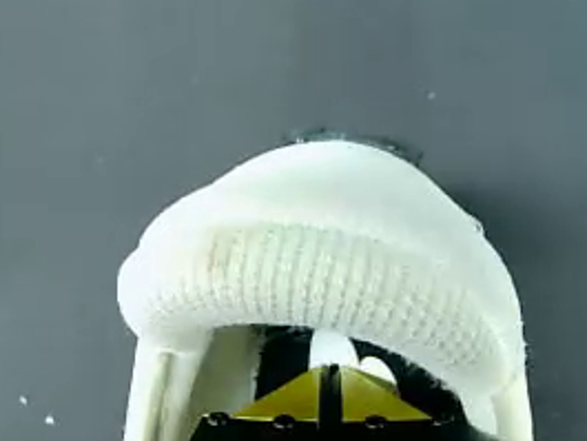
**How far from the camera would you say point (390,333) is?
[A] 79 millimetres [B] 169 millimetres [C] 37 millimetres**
A

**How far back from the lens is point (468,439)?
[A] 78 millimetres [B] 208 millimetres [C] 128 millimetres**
A

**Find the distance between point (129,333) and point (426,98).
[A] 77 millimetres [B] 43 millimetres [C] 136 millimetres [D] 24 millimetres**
C

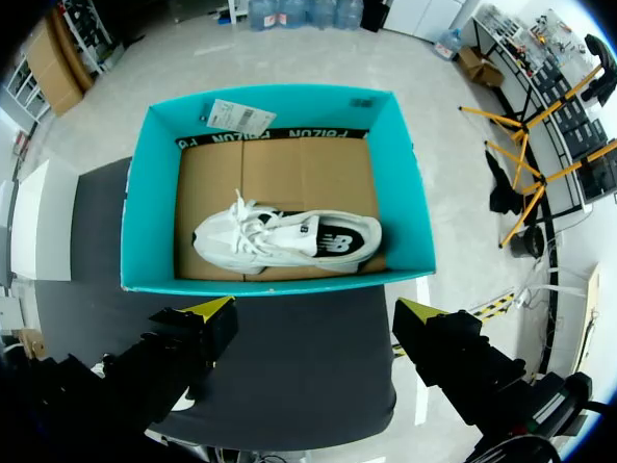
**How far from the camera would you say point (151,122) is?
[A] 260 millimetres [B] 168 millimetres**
A

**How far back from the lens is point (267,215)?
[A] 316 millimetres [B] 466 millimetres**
A

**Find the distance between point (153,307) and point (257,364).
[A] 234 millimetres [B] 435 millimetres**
A

